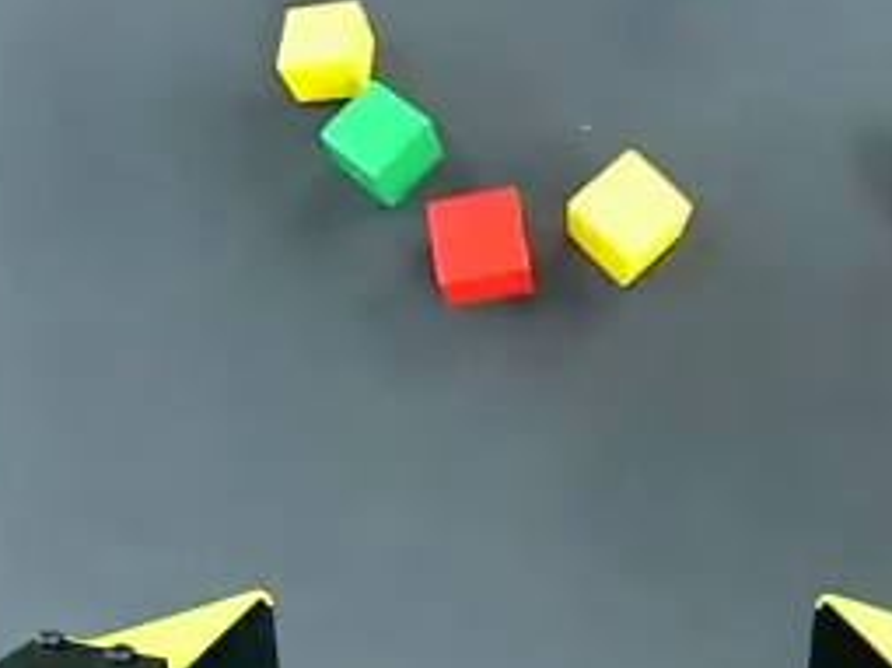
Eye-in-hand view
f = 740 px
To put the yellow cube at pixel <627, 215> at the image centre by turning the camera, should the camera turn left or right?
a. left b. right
b
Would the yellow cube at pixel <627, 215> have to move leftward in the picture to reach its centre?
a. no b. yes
b
